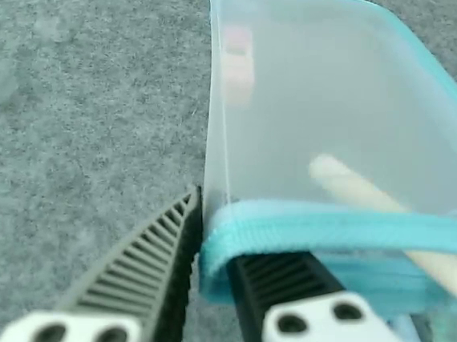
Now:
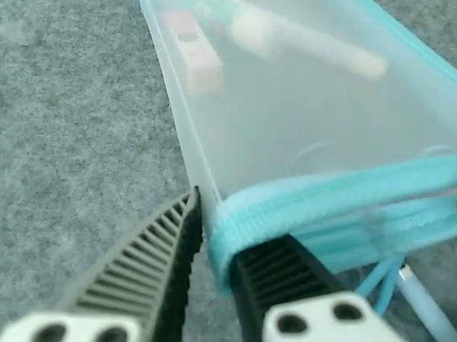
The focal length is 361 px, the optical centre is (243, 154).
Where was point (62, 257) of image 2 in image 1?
[80, 251]
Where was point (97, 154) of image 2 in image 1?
[120, 154]
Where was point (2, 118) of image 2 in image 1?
[30, 111]
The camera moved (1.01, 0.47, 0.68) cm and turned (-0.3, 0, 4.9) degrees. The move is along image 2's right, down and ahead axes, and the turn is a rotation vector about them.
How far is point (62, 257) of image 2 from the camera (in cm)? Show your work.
In image 1: (80, 251)
Lens distortion: small
With the camera's turn undone = (80, 251) rotated by (0.3, 0, -4.9) degrees = (89, 263)
Disparity in x = 89 - 62 = 27 px
Pixels from centre = 89 - 243 = -154 px
Depth = (focal length * move right - pixels from centre * move ahead) / disparity = (361 * 1.01 - (-154) * 0.68) / 27 = (364.61 - (-104.72)) / 27 = 469.33 / 27 = 17.4 cm
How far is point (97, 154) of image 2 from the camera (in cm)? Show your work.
In image 1: (120, 154)
Lens distortion: small
With the camera's turn undone = (120, 154) rotated by (0.3, 0, -4.9) degrees = (120, 163)
Disparity in x = 120 - 97 = 23 px
Pixels from centre = 120 - 243 = -123 px
Depth = (focal length * move right - pixels from centre * move ahead) / disparity = (361 * 1.01 - (-123) * 0.68) / 23 = (364.61 - (-83.64)) / 23 = 448.25 / 23 = 19.5 cm
